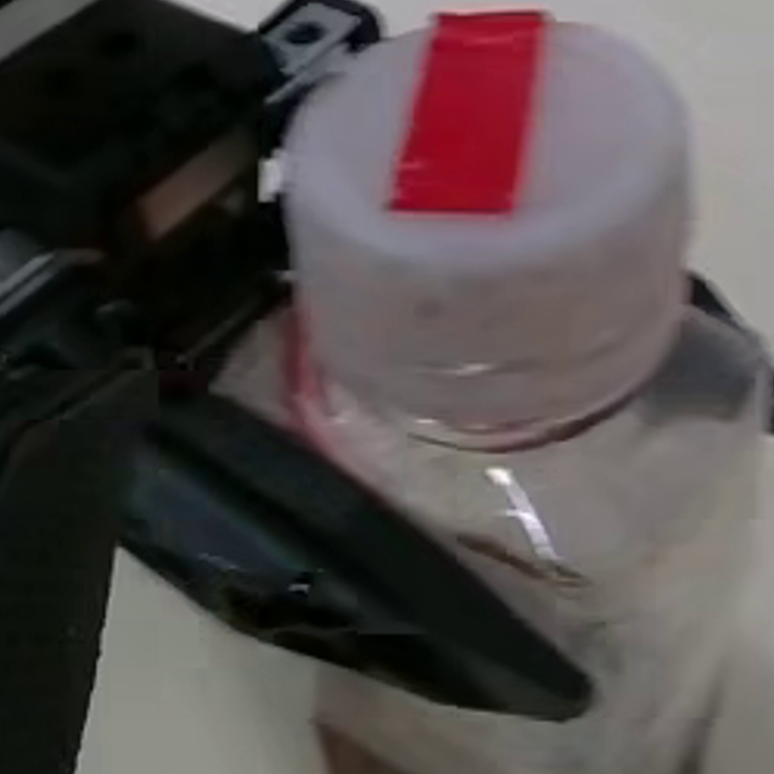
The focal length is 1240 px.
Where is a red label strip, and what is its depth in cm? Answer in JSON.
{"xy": [461, 163], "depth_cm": 11.3}
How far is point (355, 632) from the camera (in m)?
0.13
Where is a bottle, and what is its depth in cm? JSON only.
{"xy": [514, 371], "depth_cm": 11.4}
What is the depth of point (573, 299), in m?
0.11
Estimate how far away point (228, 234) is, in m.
0.17
